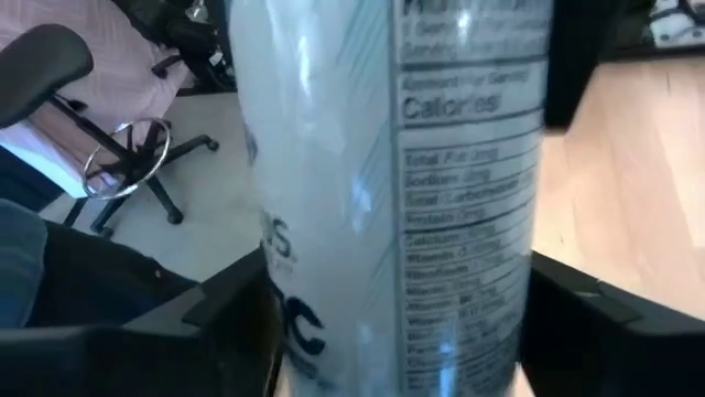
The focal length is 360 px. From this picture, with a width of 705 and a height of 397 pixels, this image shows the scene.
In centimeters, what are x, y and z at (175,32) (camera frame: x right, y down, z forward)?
(-25.3, -23.5, 50.1)

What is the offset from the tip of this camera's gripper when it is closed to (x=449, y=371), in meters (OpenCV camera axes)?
(0.008, 0.015, -0.040)

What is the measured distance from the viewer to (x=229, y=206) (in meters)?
1.47

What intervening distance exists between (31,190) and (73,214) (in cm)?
20.1

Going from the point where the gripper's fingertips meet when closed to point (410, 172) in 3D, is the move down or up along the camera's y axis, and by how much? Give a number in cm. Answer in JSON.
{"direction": "up", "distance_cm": 2.3}

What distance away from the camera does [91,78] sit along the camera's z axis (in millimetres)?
1640

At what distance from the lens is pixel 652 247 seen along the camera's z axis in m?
0.33

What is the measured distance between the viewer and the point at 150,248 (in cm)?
146.8

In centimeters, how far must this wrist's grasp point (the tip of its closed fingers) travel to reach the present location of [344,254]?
5.0

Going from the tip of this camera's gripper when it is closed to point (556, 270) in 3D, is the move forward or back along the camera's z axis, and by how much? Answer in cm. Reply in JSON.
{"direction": "back", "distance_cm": 2.5}

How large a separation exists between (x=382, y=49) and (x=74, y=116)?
5.742ft

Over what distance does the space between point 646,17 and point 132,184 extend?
5.503ft

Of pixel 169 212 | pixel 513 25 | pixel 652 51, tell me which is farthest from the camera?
pixel 169 212

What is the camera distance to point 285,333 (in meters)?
0.08

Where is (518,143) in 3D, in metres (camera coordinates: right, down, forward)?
(0.028, -0.009, 0.061)

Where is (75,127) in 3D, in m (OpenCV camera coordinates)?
(-1.158, -0.298, 1.466)

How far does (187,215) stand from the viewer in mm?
1507

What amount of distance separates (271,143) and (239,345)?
0.131 feet

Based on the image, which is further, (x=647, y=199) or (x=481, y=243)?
(x=647, y=199)

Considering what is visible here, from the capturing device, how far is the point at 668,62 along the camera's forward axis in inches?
17.01

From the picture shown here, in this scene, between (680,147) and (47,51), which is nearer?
(680,147)

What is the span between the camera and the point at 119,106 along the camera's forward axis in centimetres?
173.1

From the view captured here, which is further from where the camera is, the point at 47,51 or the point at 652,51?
the point at 47,51

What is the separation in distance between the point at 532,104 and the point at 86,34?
223.8cm

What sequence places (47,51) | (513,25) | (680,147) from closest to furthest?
(513,25) → (680,147) → (47,51)

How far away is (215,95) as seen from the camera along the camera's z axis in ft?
6.21
